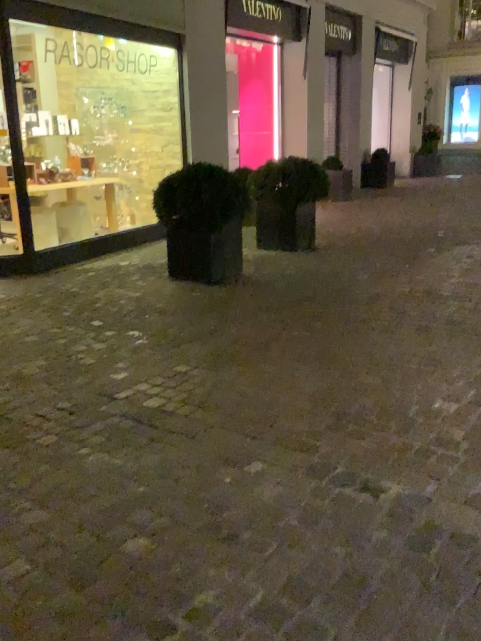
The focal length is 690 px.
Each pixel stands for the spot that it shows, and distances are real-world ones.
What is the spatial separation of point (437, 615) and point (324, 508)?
63 cm

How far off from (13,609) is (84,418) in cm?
141

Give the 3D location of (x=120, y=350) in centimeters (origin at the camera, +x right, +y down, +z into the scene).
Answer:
(-76, 19, 437)

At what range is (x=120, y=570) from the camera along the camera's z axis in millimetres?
2173

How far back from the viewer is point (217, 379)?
3.82 metres

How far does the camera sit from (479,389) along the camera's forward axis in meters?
3.53

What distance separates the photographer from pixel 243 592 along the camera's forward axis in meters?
2.05

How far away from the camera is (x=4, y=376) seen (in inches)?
157

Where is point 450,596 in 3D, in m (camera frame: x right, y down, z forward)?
(0.62, 0.82, 2.02)

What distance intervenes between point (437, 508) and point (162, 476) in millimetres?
1074

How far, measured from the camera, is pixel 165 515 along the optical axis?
2.49 metres

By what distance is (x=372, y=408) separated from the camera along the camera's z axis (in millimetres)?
3339

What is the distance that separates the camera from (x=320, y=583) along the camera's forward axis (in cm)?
208

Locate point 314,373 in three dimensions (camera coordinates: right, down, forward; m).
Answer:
(0.41, 0.30, 3.84)

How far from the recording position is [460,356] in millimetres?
4006
